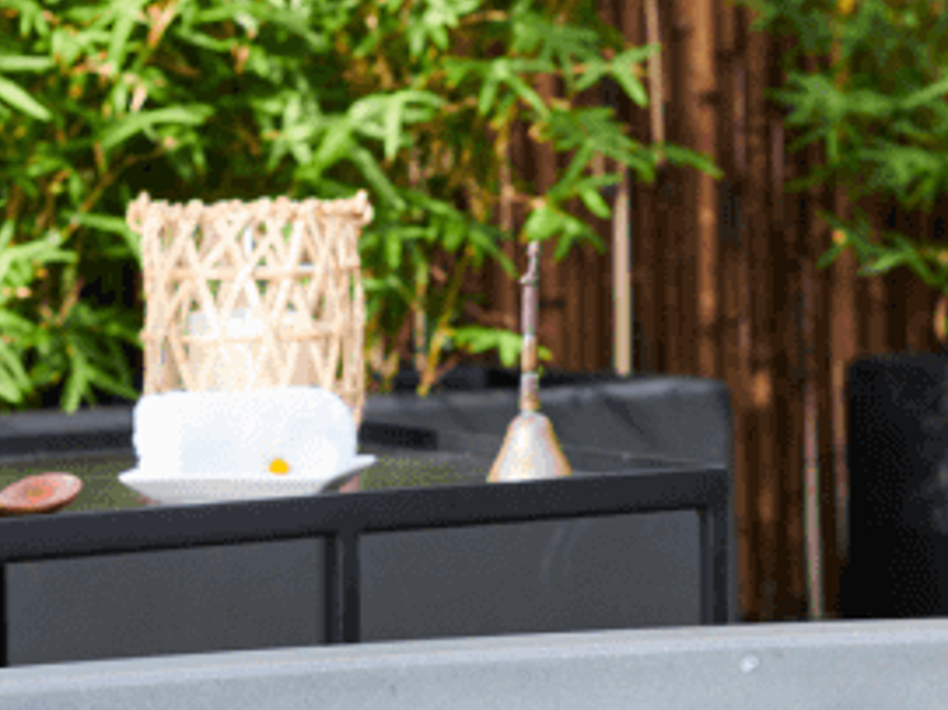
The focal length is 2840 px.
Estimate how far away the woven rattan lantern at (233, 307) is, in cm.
258.8
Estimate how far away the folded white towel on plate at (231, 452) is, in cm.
228.3
